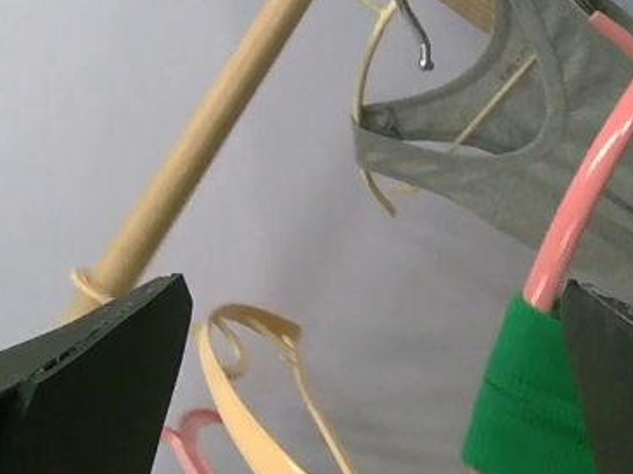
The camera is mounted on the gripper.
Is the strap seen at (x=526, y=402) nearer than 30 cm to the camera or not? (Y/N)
Y
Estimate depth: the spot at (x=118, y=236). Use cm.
44.5
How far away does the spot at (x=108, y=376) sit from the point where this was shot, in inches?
4.4
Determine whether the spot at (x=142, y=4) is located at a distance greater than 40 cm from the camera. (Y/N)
Y
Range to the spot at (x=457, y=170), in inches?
23.4
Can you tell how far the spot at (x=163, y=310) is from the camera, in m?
0.138
